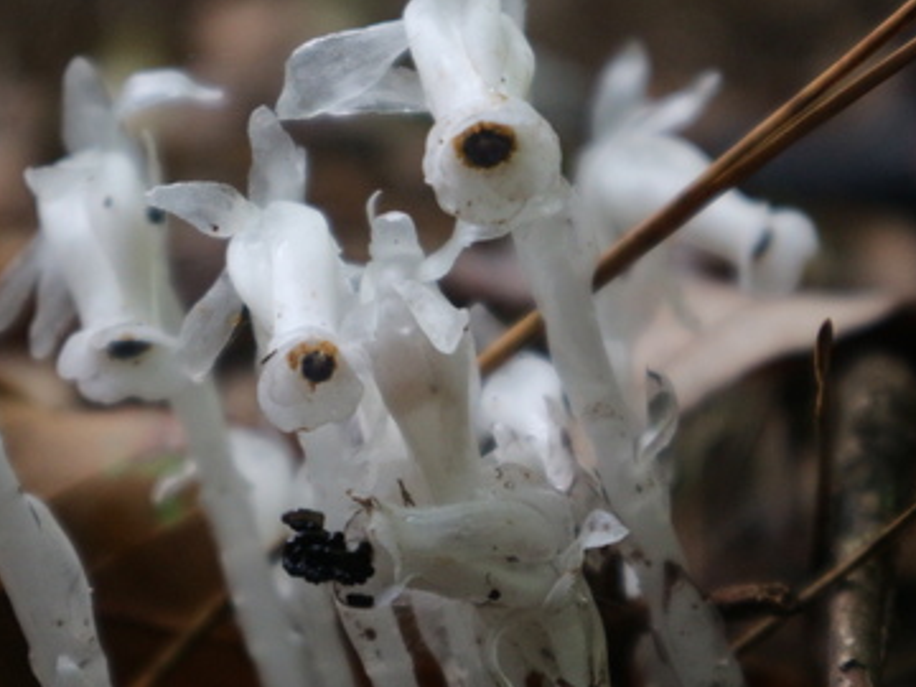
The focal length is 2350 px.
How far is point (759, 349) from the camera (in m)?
0.213
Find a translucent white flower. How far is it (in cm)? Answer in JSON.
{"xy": [100, 245], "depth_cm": 16.3}
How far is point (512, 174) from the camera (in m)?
0.141
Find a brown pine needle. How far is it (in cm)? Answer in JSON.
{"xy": [891, 530], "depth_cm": 16.7}
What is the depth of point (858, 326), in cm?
20.7
